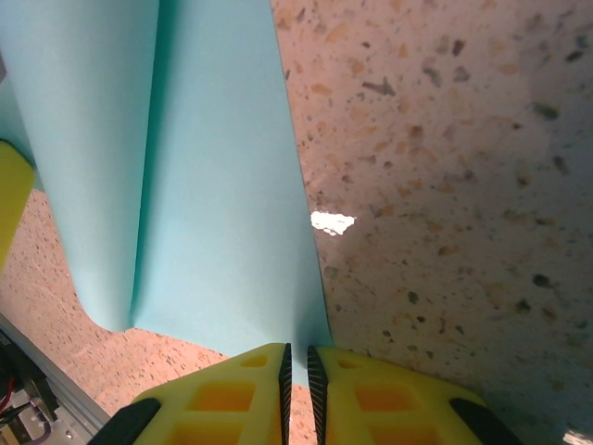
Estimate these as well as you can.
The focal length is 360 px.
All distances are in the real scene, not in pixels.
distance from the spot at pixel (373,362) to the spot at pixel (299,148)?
about 47 millimetres
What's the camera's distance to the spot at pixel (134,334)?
about 164 millimetres
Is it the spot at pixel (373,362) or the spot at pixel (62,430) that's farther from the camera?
the spot at pixel (62,430)
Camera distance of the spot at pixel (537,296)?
about 55 millimetres
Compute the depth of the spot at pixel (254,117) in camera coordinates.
about 74 millimetres
